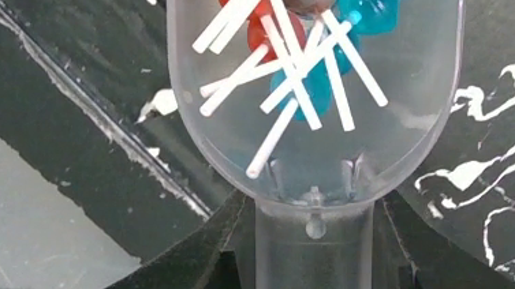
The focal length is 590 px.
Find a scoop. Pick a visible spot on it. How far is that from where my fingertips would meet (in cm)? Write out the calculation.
Where the fingertips would meet: at (317, 191), depth ≈ 14.9 cm
Scoop: at (329, 169), depth ≈ 11.7 cm
Ahead = object depth − fingertip depth = 11.7 − 14.9 = -3.2 cm
Right of the fingertips ≈ 0.3 cm
Down from the fingertips ≈ -0.8 cm
Total distance = √(ahead² + right² + down²) = √((-3.2)² + 0.3² + (-0.8)²) = 3.3 cm
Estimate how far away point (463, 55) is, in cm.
28.1
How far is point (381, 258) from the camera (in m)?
0.097
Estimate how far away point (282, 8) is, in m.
0.111
